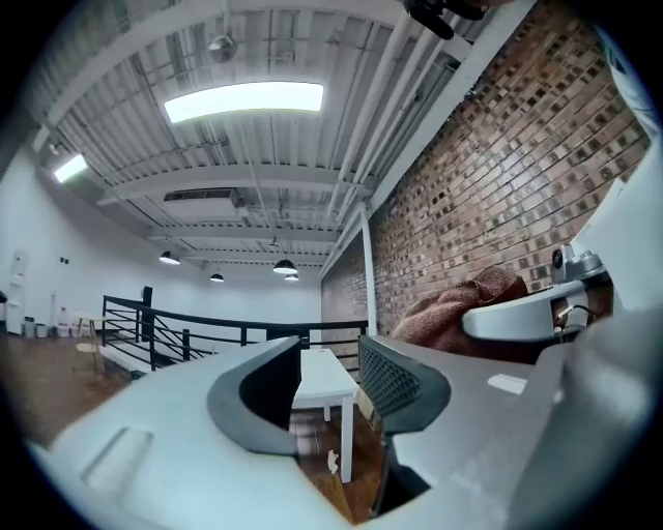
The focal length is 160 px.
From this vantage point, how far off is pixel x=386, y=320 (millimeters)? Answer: About 1635 mm.
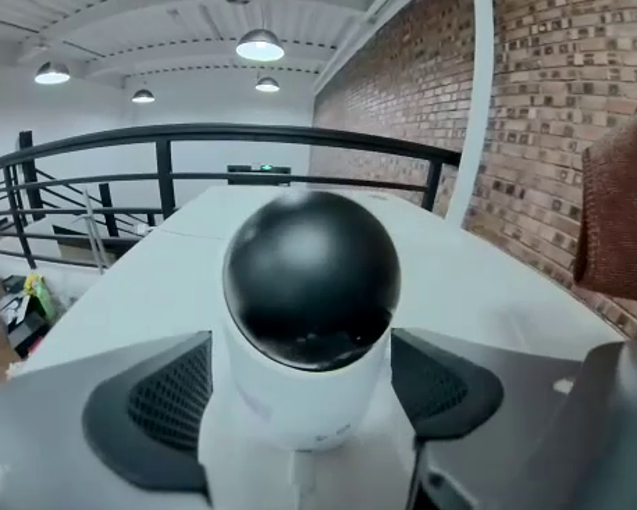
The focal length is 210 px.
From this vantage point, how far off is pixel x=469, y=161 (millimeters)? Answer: About 836 mm.
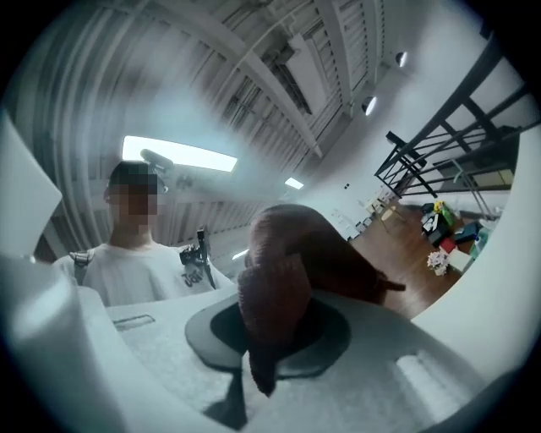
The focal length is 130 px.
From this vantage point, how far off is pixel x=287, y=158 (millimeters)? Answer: About 3390 mm.
